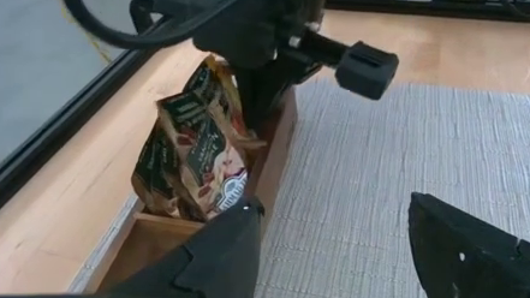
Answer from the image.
Q1. From fingertips to the glossy upright packets at x=197, y=152, what's the distance? Tell me briefly.
A1. About 0.149 m from the glossy upright packets at x=197, y=152.

